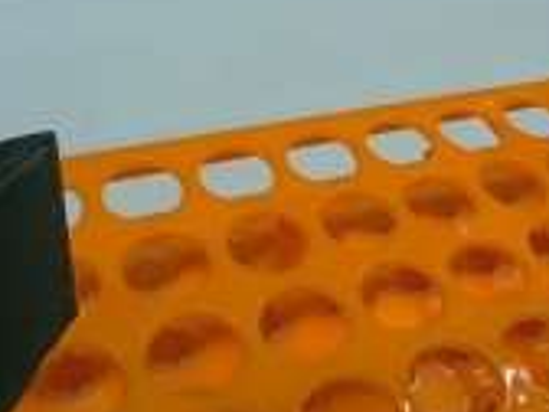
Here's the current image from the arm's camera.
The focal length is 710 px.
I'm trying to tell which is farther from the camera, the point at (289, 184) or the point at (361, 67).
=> point at (361, 67)
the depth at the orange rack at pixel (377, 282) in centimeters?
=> 15.9
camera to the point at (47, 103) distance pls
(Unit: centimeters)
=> 26.5
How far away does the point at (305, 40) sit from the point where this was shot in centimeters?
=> 30.6
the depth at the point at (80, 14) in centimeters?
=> 30.6
